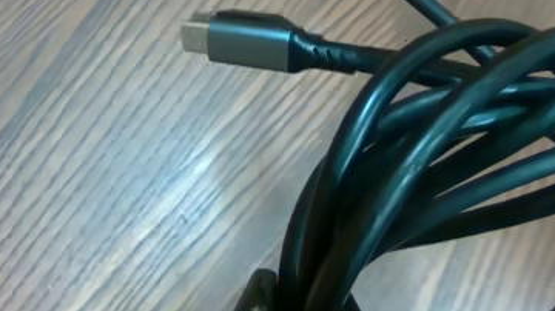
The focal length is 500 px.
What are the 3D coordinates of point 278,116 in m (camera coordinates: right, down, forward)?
(0.001, -0.026, 0.322)

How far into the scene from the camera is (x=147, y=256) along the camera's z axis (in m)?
0.297

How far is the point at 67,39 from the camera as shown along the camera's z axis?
0.318 m

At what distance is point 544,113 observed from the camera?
0.274 ft

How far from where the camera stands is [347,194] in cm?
8.8

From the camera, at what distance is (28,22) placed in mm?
318

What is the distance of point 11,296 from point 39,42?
0.492ft

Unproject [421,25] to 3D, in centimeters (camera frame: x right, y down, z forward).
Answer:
(10.3, -9.3, 34.7)

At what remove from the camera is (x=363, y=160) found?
0.088 m

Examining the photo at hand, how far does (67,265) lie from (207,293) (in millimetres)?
80

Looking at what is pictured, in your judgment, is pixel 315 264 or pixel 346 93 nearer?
pixel 315 264

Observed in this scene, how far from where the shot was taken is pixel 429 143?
0.081 m

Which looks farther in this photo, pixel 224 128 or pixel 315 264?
pixel 224 128

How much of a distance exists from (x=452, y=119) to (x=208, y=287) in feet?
0.788

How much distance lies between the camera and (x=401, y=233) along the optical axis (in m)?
0.091

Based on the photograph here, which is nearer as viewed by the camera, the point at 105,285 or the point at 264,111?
the point at 105,285

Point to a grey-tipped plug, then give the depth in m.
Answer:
(235, 36), 0.114 m

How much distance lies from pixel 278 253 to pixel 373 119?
22.8cm
